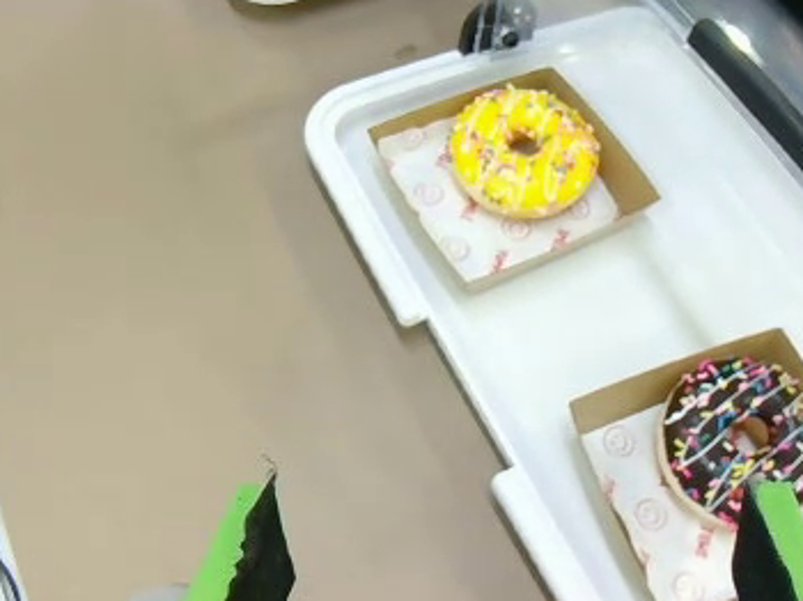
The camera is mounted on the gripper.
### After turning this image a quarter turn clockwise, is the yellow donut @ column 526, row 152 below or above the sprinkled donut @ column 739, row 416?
Above.

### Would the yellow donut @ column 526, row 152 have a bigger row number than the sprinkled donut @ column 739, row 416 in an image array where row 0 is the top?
No.

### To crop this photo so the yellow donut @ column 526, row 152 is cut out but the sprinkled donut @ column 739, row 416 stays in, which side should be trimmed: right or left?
Left.

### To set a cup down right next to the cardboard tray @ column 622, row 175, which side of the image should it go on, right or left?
Right.

